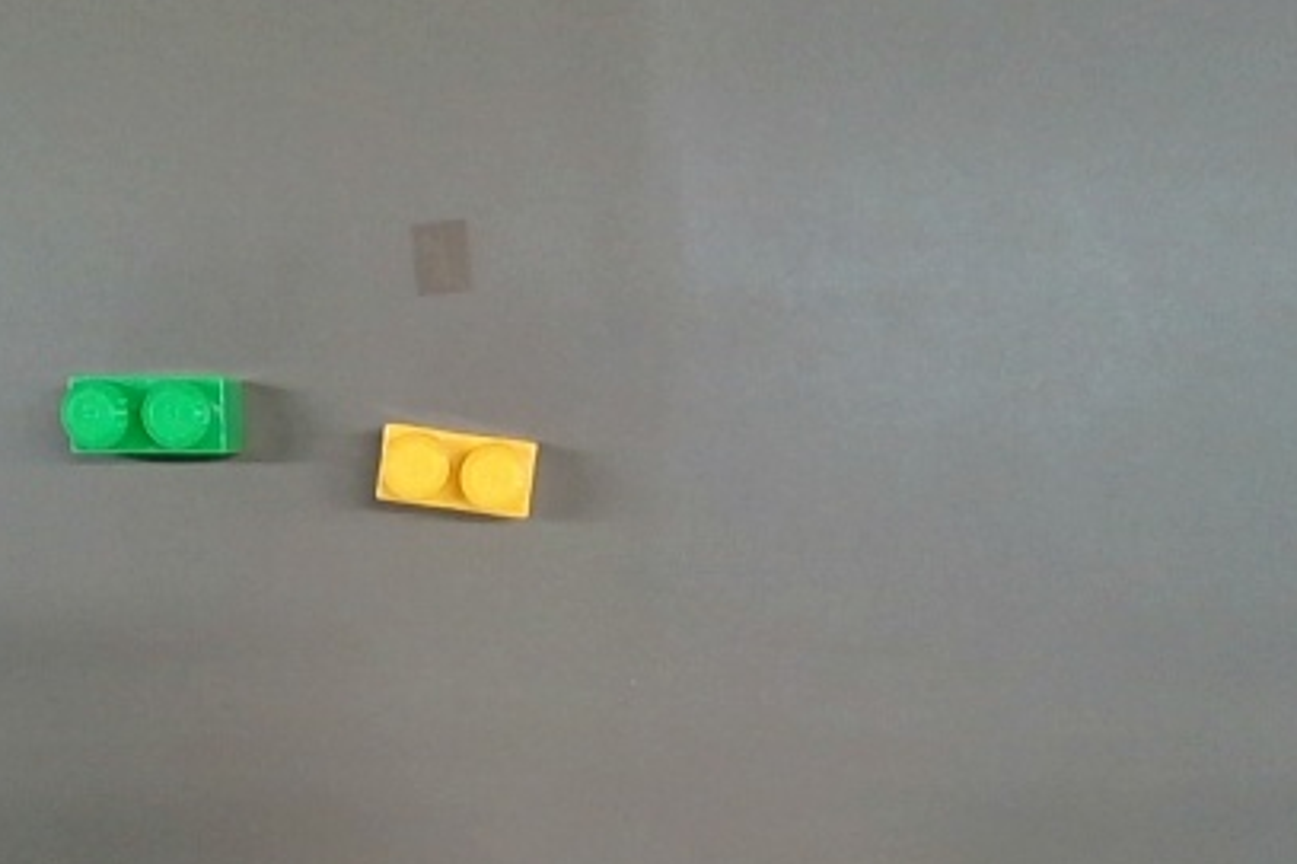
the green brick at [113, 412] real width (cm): 3.2
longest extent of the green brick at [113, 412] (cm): 6.9
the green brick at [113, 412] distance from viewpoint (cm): 47.9
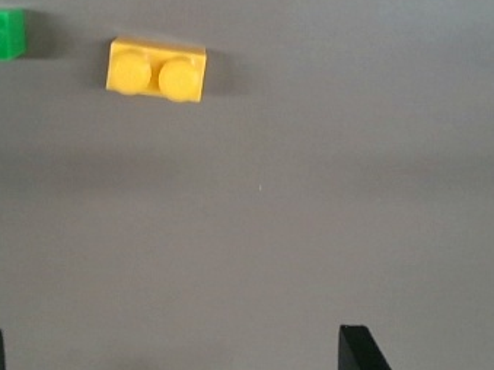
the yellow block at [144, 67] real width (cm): 3.3
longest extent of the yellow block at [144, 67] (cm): 5.9
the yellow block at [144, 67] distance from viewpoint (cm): 35.1
